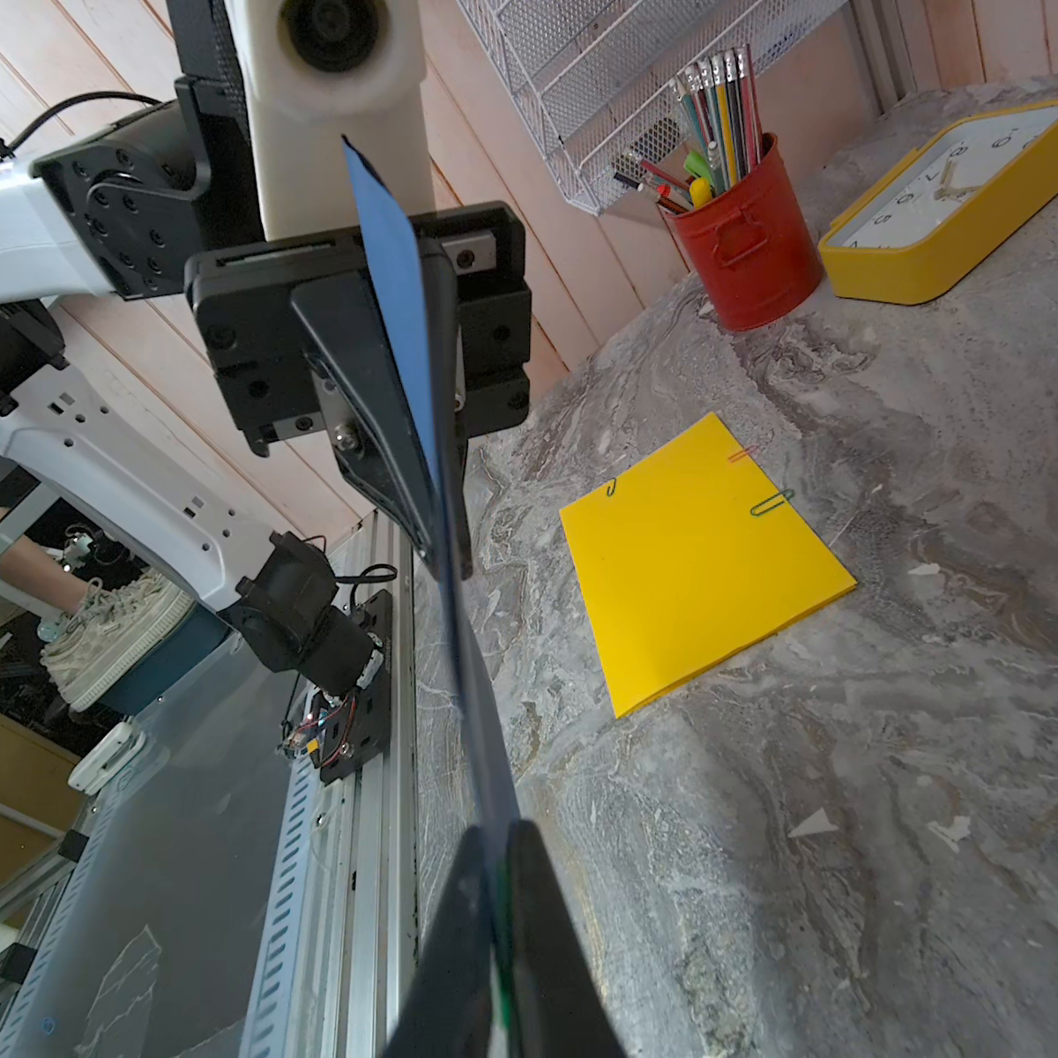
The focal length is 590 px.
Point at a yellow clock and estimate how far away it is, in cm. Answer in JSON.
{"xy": [971, 185], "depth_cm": 39.6}
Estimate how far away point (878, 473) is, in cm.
35.2
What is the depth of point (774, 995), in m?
0.229
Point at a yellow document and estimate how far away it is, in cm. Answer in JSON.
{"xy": [700, 560], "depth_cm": 39.7}
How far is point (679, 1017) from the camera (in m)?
0.244
